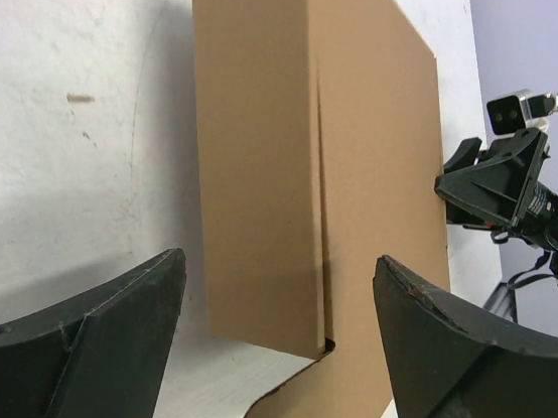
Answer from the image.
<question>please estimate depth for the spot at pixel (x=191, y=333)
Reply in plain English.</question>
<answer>That's 0.226 meters.</answer>
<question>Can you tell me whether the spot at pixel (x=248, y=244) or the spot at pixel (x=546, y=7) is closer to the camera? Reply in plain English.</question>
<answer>The spot at pixel (x=248, y=244), it seems.</answer>
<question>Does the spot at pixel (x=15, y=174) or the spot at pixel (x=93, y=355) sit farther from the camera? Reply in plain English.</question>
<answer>The spot at pixel (x=15, y=174), it's more distant.</answer>
